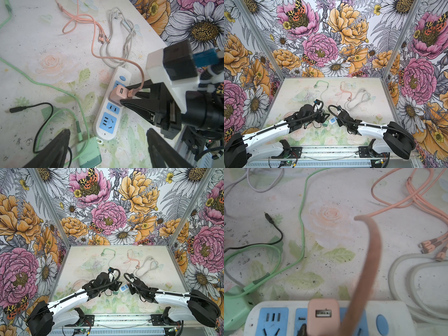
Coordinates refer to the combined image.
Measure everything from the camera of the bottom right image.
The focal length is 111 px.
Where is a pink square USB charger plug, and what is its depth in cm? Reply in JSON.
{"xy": [323, 312], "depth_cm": 8.6}
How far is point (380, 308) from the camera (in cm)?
13.2
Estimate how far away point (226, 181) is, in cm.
27.0
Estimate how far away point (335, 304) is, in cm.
8.8
